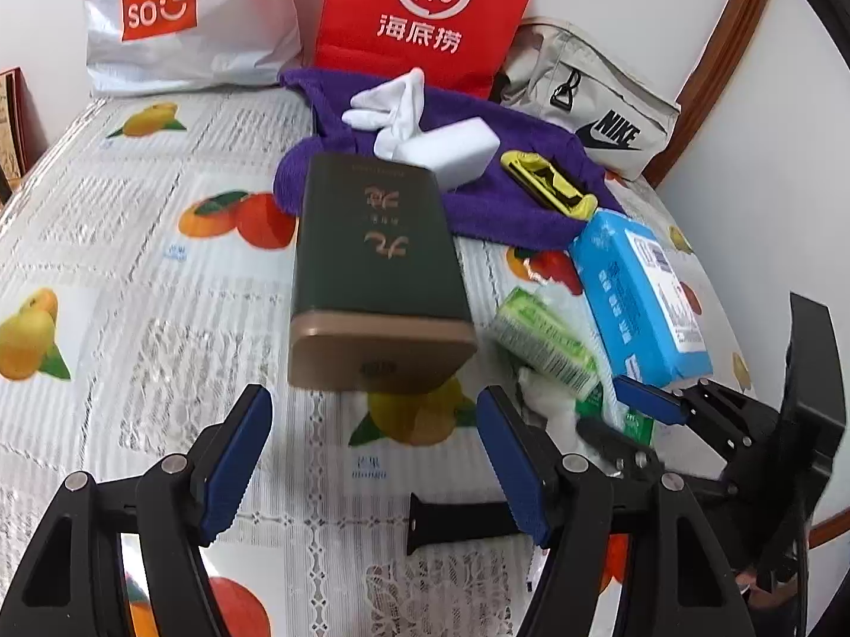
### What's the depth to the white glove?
29.9cm.

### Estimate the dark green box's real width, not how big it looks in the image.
7.7cm.

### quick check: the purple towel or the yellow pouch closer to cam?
The purple towel.

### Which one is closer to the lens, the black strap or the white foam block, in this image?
The black strap.

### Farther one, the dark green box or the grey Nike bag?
The grey Nike bag.

